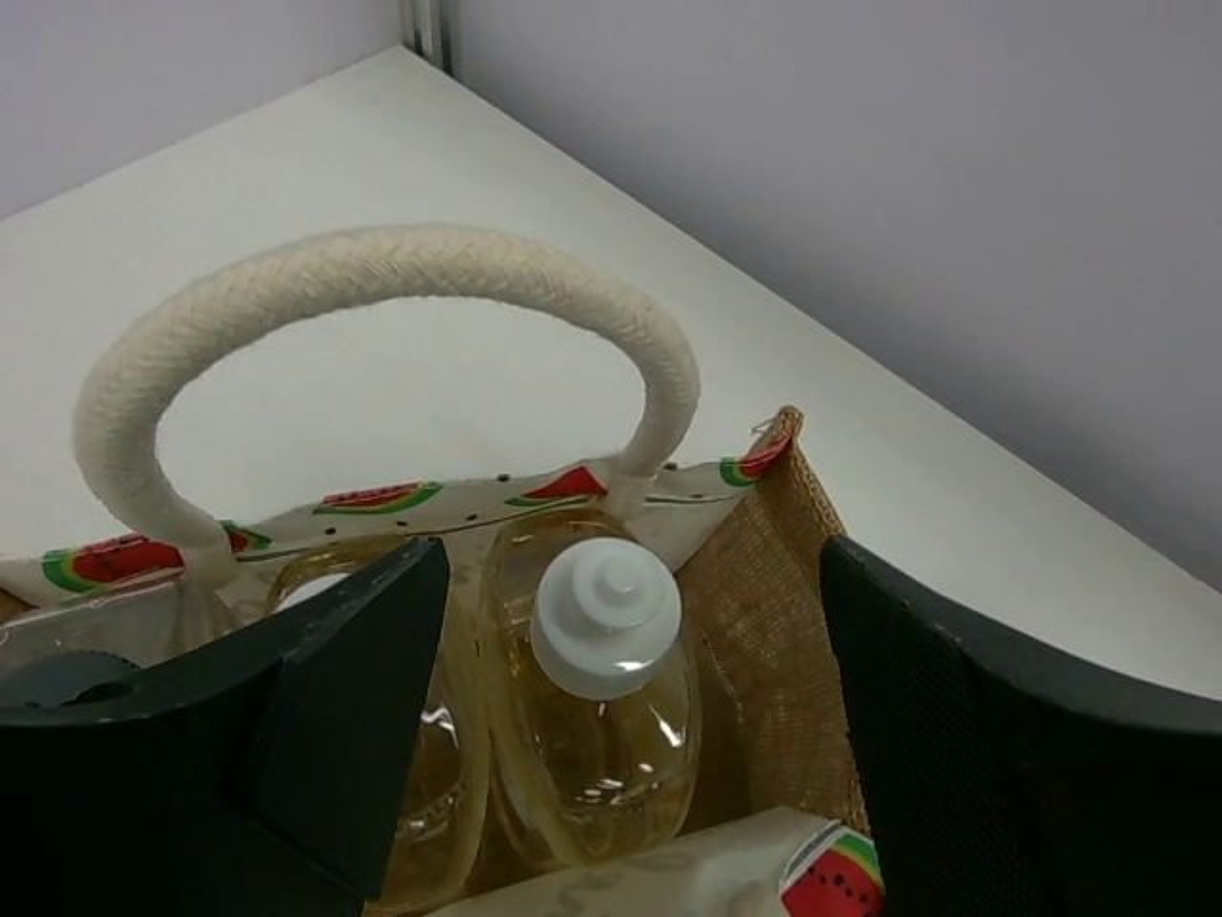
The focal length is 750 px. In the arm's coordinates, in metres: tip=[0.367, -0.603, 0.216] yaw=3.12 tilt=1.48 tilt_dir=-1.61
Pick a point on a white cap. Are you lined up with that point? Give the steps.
White cap: pixel (608, 606)
Where the gripper would land if it went straight down: (625, 555)
Gap right in the picture ≈ -0.004 m
Gap up in the picture ≈ -0.011 m
Picture right, in the arm's axes = (cos(yaw), sin(yaw)) = (cos(3.12), sin(3.12)) = (-1.000, 0.022)
Picture up, in the arm's axes = (-sin(yaw), cos(yaw)) = (-0.022, -1.000)
Move = gap right * picture right + gap up * picture up = -0.004 * (-1.000, 0.022) + (-0.011) * (-0.022, -1.000) = (0.004, 0.011) m
Target = tip + move = (0.367, -0.603) + (0.004, 0.011) = (0.371, -0.592) m
Distance to move = sqrt(0.004^2 + 0.011^2) = 0.012 m
Lined up (within 0.02 m)? 0.012 < 0.02, so yes
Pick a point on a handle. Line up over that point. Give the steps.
Handle: pixel (277, 287)
Where the gripper would land if it went straight down: (625, 555)
Gap right in the picture ≈ -0.050 m
Gap up in the picture ≈ -0.005 m, after correcting for the viewing angle (in raw pixels, the point is above the landing spot)
Picture right, in the arm's axes = (cos(yaw), sin(yaw)) = (cos(3.12), sin(3.12)) = (-1.000, 0.022)
Picture up, in the arm's axes = (-sin(yaw), cos(yaw)) = (-0.022, -1.000)
Move = gap right * picture right + gap up * picture up = -0.050 * (-1.000, 0.022) + (-0.005) * (-0.022, -1.000) = (0.050, 0.004) m
Target = tip + move = (0.367, -0.603) + (0.050, 0.004) = (0.417, -0.599) m
Distance to move = sqrt(0.050^2 + 0.004^2) = 0.050 m
Already lined up (within 0.02 m)? 0.050 >= 0.02, so no
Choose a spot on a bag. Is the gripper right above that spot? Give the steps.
Bag: pixel (745, 524)
Where the gripper would land if it went straight down: (625, 555)
Gap right in the picture ≈ 0.050 m
Gap up in the picture ≈ 0.053 m
Picture right, in the arm's axes = (cos(yaw), sin(yaw)) = (cos(3.12), sin(3.12)) = (-1.000, 0.022)
Picture up, in the arm's axes = (-sin(yaw), cos(yaw)) = (-0.022, -1.000)
Move = gap right * picture right + gap up * picture up = 0.050 * (-1.000, 0.022) + 0.053 * (-0.022, -1.000) = (-0.051, -0.052) m
Target = tip + move = (0.367, -0.603) + (-0.051, -0.052) = (0.316, -0.655) m
Distance to move = sqrt((-0.051)^2 + (-0.052)^2) = 0.073 m
Lined up (within 0.02 m)? 0.073 >= 0.02, so no
